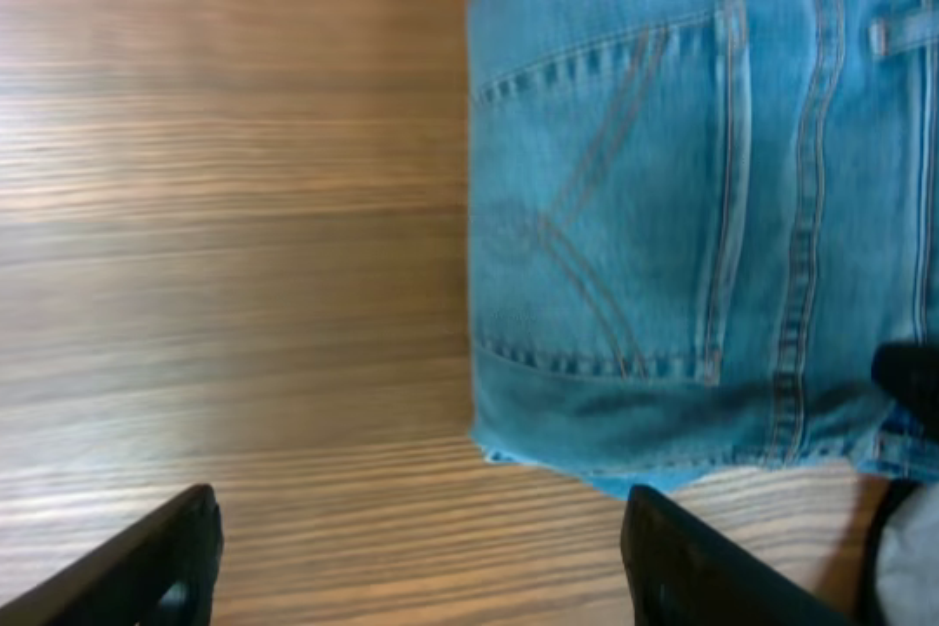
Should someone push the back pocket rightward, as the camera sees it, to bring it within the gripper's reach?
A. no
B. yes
A

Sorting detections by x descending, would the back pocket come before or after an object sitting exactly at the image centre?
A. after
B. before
B

